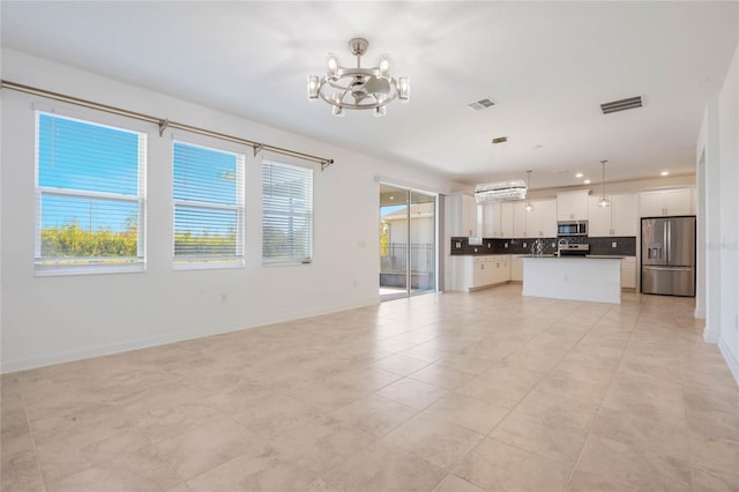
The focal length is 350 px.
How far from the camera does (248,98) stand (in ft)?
13.5

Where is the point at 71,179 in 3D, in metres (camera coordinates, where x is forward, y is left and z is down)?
(3.46, 2.94, -0.65)

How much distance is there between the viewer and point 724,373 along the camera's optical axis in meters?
3.09

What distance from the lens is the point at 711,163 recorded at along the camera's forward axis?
4113 millimetres

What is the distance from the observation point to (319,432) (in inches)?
83.2

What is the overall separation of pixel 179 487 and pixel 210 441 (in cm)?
39

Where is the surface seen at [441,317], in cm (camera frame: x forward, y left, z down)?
(559, -115, 113)

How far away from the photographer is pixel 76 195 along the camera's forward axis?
3.49 metres

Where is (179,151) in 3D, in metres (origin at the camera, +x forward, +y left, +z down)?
(4.23, 2.29, -1.13)

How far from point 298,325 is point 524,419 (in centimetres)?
338

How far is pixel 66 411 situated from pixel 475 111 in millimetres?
4850

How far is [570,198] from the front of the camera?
30.9 feet

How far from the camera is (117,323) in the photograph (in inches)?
146

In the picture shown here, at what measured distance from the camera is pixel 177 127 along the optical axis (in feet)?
13.4

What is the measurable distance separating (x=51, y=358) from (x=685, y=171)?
1129 centimetres

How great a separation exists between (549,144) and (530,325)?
3031 millimetres

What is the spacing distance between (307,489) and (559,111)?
4781 millimetres

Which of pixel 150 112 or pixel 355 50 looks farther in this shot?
pixel 150 112

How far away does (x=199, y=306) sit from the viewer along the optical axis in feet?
14.3

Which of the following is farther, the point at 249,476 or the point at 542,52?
the point at 542,52

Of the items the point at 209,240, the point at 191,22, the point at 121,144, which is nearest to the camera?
the point at 191,22

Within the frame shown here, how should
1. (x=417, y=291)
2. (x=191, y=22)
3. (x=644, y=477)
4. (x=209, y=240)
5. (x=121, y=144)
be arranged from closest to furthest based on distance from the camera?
1. (x=644, y=477)
2. (x=191, y=22)
3. (x=121, y=144)
4. (x=209, y=240)
5. (x=417, y=291)

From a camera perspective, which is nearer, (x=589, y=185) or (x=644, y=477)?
(x=644, y=477)
